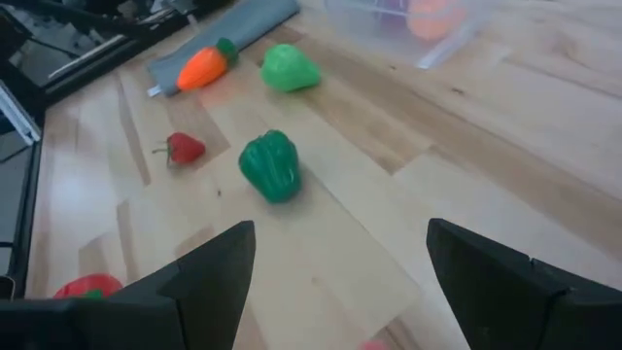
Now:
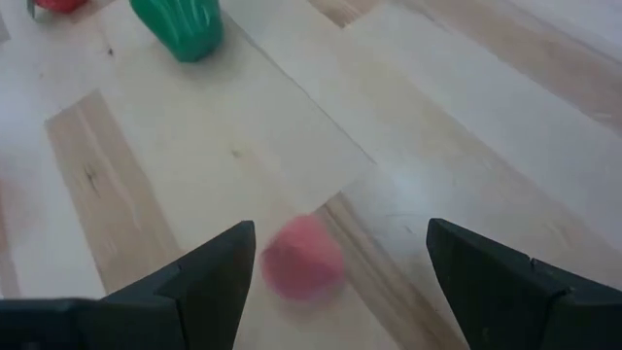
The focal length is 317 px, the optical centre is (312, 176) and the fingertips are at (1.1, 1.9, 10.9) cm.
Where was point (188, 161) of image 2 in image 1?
[278, 286]
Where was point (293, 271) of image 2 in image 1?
out of view
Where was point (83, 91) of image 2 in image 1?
[201, 224]
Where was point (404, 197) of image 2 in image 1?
[449, 319]
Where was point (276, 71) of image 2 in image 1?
[343, 211]
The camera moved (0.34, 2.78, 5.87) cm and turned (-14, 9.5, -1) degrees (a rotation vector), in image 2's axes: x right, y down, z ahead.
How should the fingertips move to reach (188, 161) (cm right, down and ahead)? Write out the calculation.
In image 1: (278, 286)
Lens distortion: small
Without the rotation = (278, 286) rotated by (14, -9.5, 1) degrees = (225, 205)
Disparity in y = 205 − 161 = 44 px
Pixels from centre = 205 − 176 = 29 px
Depth = (focal length × move down − pixels from centre × move ahead) / disparity = (317 × 2.78 − 29 × 5.87) / 44 = (881.26 − 170.23) / 44 = 711.03 / 44 = 16.2 cm
Right of the camera = (x − centre x) × depth / focal length = (188 − 312) × 16.2 / 317 = -6.3 cm
Down from the camera = (y − centre y) × depth / focal length = (161 − 176) × 16.2 / 317 = -0.8 cm
From the fingertips = (right, down, depth) − fingertips = (-6.3, -0.8, 16.2) − (1.1, 1.9, 10.9) = (-7.4, -2.7, 5.3) cm
Between the fingers? no
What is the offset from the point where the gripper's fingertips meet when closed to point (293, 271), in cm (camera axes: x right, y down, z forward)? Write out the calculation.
In image 1: out of view, so can't triangulate
Depth ≈ 11.6 cm
Right of the camera = (x − centre x) × depth / focal length = (293 − 312) × 11.6 / 317 = -0.7 cm
Down from the camera = (y − centre y) × depth / focal length = (271 − 176) × 11.6 / 317 = 3.5 cm
From the fingertips = (right, down, depth) − fingertips = (-0.7, 3.5, 11.6) − (1.1, 1.9, 10.9) = (-1.8, 1.6, 0.7) cm
Between the fingers? maybe
